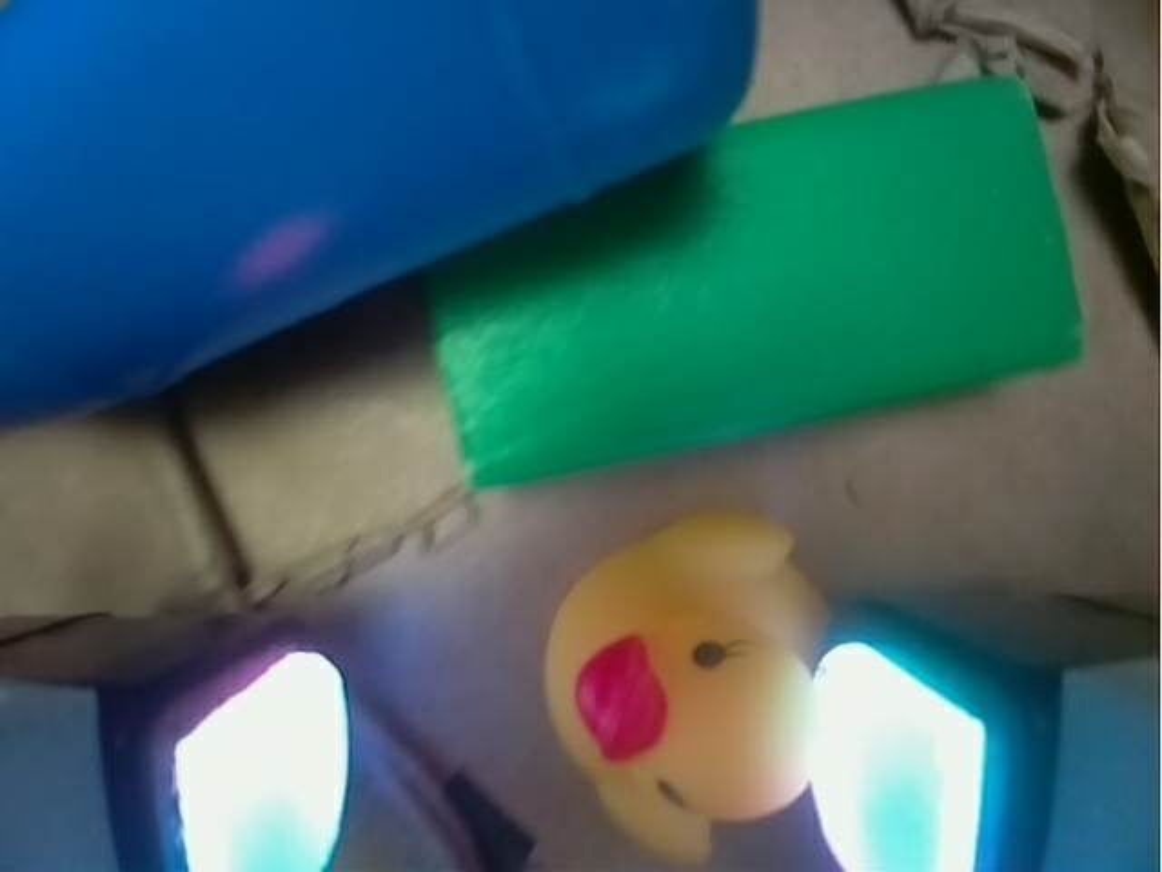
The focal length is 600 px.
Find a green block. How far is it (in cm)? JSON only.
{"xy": [763, 300], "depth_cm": 5.5}
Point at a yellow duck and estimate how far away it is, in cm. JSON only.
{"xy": [699, 698], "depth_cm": 5.1}
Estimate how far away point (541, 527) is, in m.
0.072
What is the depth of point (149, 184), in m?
0.035
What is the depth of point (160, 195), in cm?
3.5
